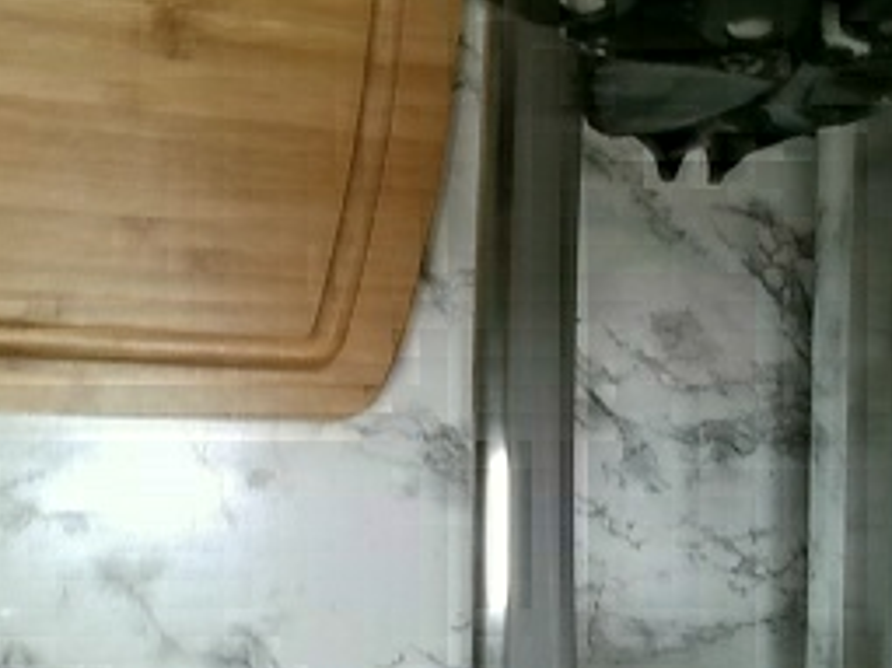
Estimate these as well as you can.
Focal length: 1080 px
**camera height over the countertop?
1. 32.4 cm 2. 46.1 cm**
1

